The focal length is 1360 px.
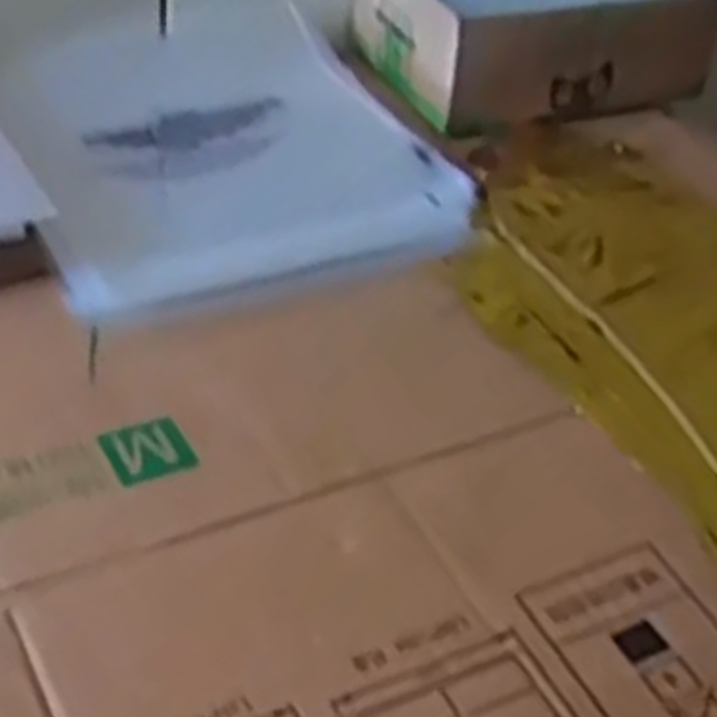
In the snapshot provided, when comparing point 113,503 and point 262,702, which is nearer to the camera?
point 262,702

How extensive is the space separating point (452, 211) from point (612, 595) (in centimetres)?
25.1

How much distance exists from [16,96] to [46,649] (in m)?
0.357

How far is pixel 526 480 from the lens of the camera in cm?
56.7

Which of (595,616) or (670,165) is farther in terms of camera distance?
(670,165)

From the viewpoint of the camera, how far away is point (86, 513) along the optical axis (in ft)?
1.745

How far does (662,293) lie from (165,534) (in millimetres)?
336

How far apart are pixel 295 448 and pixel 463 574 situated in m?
0.099

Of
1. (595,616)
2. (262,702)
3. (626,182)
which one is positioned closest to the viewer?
(262,702)

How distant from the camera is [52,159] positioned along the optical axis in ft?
2.312

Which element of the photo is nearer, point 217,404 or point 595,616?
point 595,616

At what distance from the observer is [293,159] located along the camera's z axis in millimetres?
734

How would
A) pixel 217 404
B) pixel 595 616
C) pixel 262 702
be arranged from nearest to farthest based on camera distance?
pixel 262 702, pixel 595 616, pixel 217 404

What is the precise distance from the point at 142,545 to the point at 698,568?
0.718 ft

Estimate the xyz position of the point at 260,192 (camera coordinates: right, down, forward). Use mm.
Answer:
(-52, -88, 723)

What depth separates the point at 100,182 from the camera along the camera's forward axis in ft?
2.314

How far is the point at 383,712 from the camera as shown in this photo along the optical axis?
18.68 inches

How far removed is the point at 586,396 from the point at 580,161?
215mm

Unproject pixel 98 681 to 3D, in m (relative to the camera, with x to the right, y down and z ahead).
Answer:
(-0.090, 0.112, 0.470)

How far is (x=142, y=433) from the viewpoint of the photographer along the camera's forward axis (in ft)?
1.861

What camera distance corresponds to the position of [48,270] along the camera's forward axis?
64.0 cm

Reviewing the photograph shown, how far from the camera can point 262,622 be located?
0.500 m

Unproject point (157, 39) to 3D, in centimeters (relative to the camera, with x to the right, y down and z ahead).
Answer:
(-12.1, -19.2, 82.0)
